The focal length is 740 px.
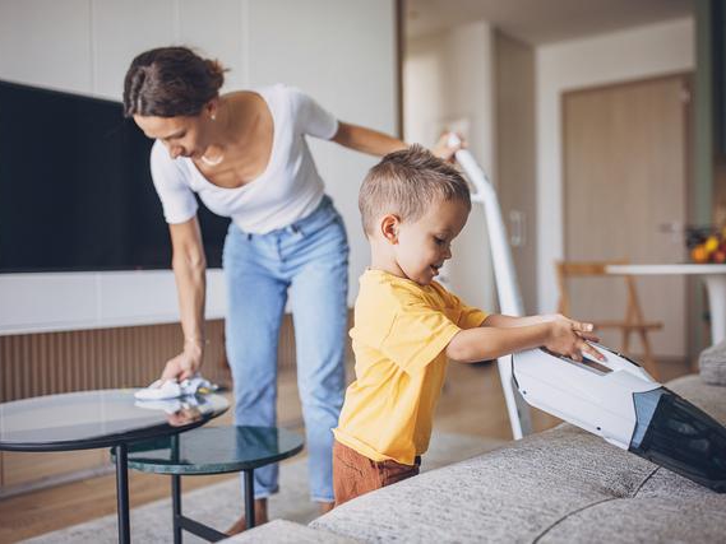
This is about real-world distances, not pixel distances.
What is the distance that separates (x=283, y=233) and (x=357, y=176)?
2015 mm

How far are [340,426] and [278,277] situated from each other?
2.10ft

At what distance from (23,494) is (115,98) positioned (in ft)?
4.73

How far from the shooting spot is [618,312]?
6015 mm

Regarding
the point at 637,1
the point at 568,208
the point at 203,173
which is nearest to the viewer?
the point at 203,173

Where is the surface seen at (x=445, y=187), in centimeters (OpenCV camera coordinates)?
(13, -13, 117)

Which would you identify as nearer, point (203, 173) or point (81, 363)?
point (203, 173)

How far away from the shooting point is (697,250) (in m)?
3.47

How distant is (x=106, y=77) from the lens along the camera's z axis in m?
2.76

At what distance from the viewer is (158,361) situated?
3070 mm

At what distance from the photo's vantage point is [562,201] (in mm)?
6223

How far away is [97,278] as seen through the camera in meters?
2.74

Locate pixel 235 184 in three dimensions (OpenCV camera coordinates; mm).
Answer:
(-310, -214, 1804)

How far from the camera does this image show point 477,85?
5.71m

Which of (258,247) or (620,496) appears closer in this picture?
(620,496)

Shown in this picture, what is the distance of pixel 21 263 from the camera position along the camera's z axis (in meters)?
2.52

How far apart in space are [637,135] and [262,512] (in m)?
4.96

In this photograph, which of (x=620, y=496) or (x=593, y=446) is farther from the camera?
(x=593, y=446)

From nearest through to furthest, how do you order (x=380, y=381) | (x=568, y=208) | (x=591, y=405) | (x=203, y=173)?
(x=591, y=405)
(x=380, y=381)
(x=203, y=173)
(x=568, y=208)

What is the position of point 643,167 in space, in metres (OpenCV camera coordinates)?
(2.24, -0.83, 5.84)

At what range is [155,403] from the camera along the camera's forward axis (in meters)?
1.63

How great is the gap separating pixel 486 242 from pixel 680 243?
59.1 inches

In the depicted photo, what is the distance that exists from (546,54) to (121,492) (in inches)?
228
